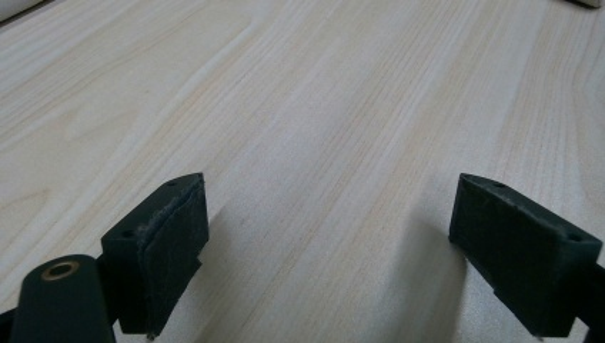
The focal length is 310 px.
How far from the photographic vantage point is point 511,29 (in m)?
0.153

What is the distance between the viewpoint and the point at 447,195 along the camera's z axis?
0.364ft

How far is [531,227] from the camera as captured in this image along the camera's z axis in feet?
0.217

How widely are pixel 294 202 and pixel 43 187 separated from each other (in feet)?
0.300

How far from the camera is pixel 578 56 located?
14.3 cm

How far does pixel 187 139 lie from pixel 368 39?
0.097 m

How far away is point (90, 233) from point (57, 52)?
9.7 cm

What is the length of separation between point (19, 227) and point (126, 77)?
2.79 inches

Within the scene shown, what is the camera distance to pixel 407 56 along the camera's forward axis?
14.4cm

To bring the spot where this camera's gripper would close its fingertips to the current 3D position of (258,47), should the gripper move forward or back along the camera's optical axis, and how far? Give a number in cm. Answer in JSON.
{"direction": "forward", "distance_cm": 3.2}

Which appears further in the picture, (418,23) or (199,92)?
(418,23)

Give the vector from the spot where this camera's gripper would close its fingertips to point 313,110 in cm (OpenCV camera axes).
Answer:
(-0.5, -3.3, 1.5)

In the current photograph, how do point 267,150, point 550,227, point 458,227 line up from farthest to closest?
1. point 267,150
2. point 458,227
3. point 550,227

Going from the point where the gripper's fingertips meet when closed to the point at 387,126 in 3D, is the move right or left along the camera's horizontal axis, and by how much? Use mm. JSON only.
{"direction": "right", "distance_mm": 25}

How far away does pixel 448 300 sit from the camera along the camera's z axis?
0.310 ft

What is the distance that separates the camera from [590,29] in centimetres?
15.2

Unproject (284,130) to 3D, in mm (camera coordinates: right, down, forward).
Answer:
(-7, -16, 124)

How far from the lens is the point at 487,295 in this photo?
95 mm

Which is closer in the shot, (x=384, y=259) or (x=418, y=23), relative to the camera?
(x=384, y=259)

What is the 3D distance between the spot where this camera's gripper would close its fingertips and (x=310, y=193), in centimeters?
0.7

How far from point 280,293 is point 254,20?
0.129m

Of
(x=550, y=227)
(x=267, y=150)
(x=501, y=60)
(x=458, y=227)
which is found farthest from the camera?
(x=501, y=60)

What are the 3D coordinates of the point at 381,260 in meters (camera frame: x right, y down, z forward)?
(0.026, 0.029, 0.100)

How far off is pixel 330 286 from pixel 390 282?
0.019 metres

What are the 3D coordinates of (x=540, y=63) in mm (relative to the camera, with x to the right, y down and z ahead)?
(109, -50, 141)

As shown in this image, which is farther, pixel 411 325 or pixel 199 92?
pixel 199 92

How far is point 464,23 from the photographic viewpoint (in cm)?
15.5
